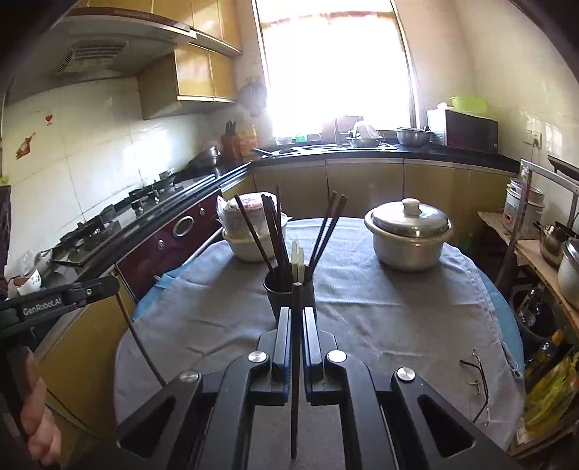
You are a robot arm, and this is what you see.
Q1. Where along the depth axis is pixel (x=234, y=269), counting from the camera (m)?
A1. The estimated depth of pixel (x=234, y=269) from the camera is 0.58 metres.

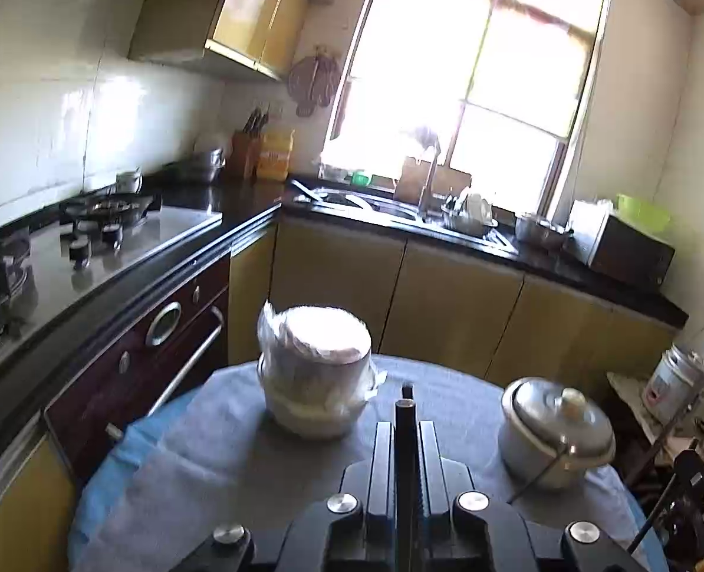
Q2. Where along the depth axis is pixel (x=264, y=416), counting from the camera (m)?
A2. The estimated depth of pixel (x=264, y=416) from the camera is 0.54 metres.

